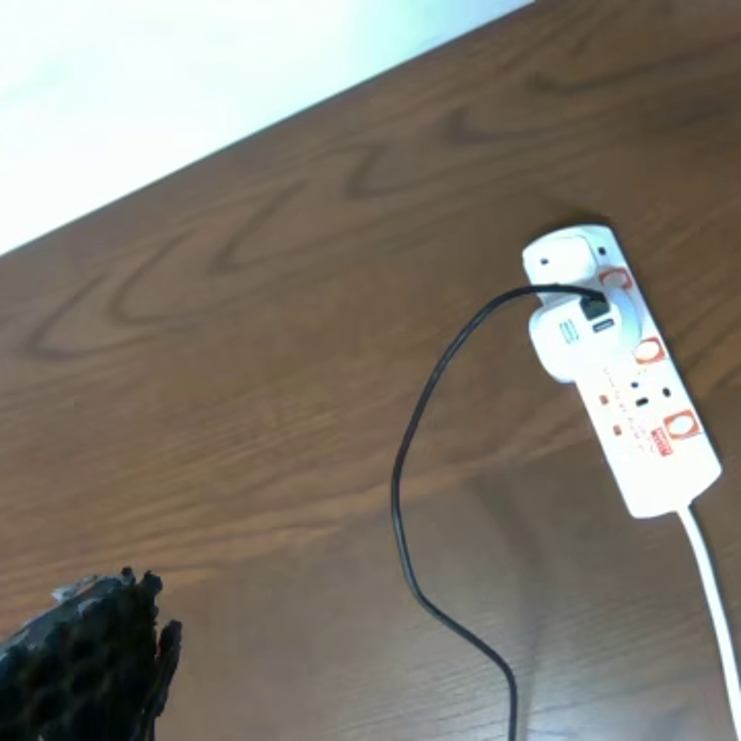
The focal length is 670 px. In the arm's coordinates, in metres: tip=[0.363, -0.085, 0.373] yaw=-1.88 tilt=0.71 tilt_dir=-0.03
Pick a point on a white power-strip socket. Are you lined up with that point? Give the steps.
White power-strip socket: at (663, 462)
Spot straight below the gripper: (590, 553)
Offset right in the picture ≈ 0.051 m
Offset up in the picture ≈ 0.058 m
Picture right, in the arm's axes = (cos(yaw), sin(yaw)) = (cos(-1.88), sin(-1.88)) = (-0.304, -0.953)
Picture up, in the arm's axes = (-sin(yaw), cos(yaw)) = (0.953, -0.304)
Move = offset right × picture right + offset up × picture up = 0.051 × (-0.304, -0.953) + 0.058 × (0.953, -0.304) = (0.040, -0.066) m
Goal = tip + move = (0.363, -0.085) + (0.040, -0.066) = (0.403, -0.151) m
Distance to move = √(0.040² + (-0.066)²) = 0.077 m
Lined up (within 0.02 m)? 0.077 ≥ 0.02, so no
